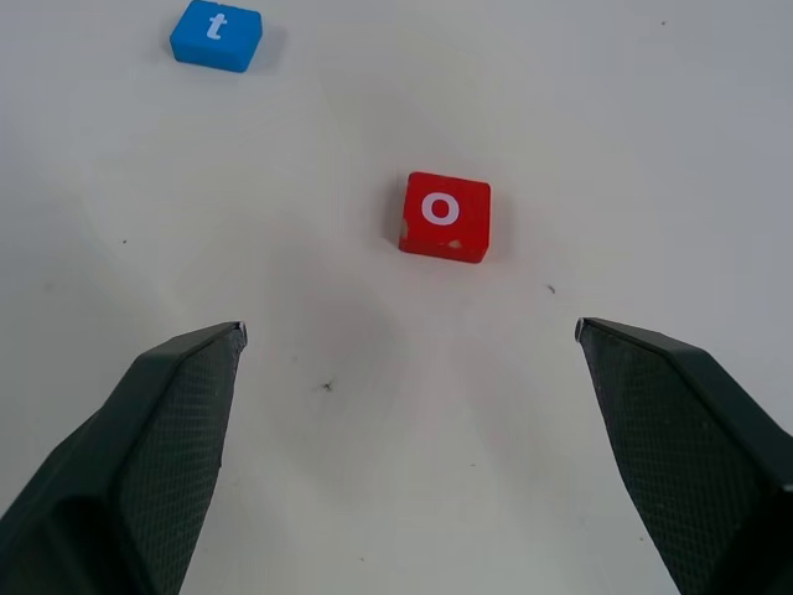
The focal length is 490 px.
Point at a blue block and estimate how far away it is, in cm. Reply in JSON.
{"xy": [216, 36], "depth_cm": 20.5}
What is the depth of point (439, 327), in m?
0.17
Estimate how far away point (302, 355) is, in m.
0.17
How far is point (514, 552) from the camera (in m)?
0.14
